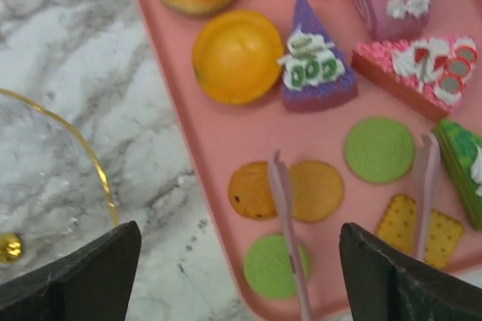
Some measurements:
Question: Would shifting the gripper to the right, as the camera sees it, shrink its sideways misalignment with the pink wedge cake at 427,72?
Answer: Yes

Question: In which direction, left or right, would the purple wedge cake at 318,81 travel across the frame if it were taken away from the middle?
Answer: Right

Question: Which way must the camera pan, left or right, for the green cookie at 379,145 to leave the frame without ever passing the middle?
Answer: Left

Question: If I'm facing the camera, should I look to my right or left of the pink wedge cake at 427,72 to find the purple wedge cake at 318,81?
Answer: Right

Question: To move the green cookie away from the middle of the image, do I slide it right or left?
Answer: Right

